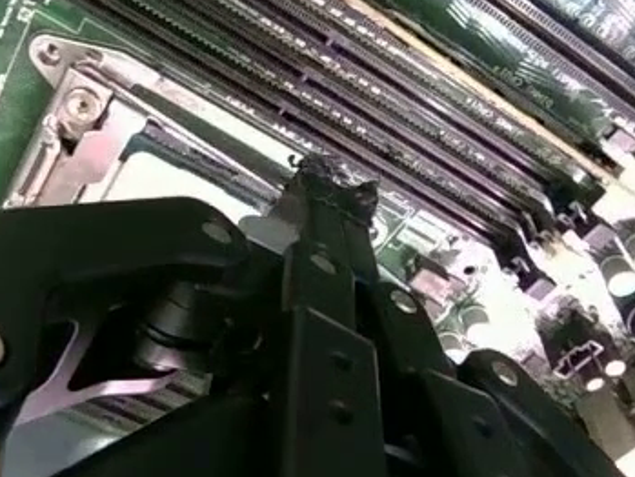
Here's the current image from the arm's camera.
### Is pixel (x=590, y=192) in front of pixel (x=297, y=417), as seen from the camera?
nope

### Let me know the depth of pixel (x=301, y=445). A rough figure will do. Answer in a sentence.
Pixel (x=301, y=445) sits 3 in from the camera.

### how far behind pixel (x=108, y=463), depth-wise, is pixel (x=428, y=119)? A rough figure will do. Answer in a sentence.
Measured from the camera, pixel (x=428, y=119) sits behind pixel (x=108, y=463) by 4 in.

### Work out how far pixel (x=410, y=286) is from the camera's viewpoint. A rough figure will do. Answer in a sentence.
The camera is separated from pixel (x=410, y=286) by 8 in.

